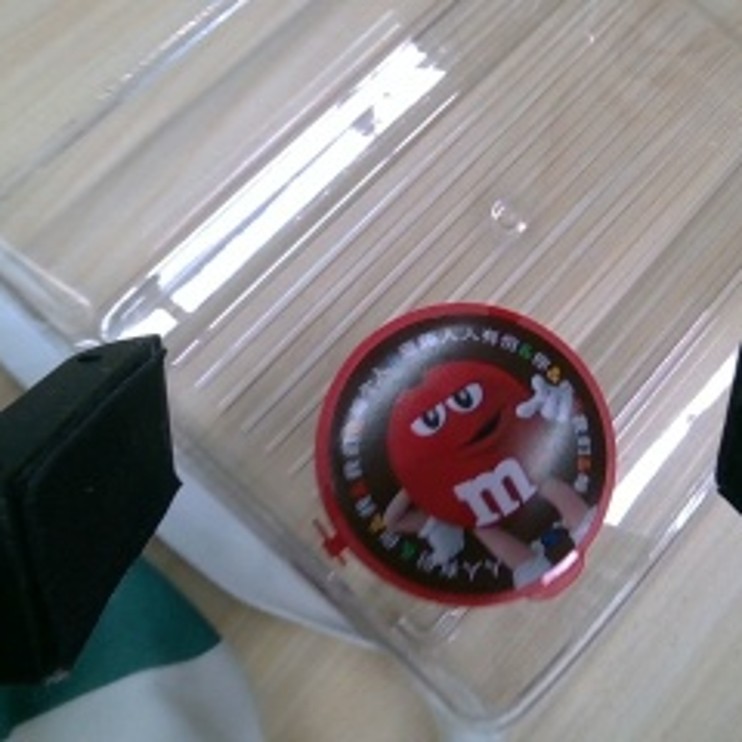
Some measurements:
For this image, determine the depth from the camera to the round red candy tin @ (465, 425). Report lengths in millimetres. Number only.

141

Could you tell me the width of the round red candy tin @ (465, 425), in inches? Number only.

2.5

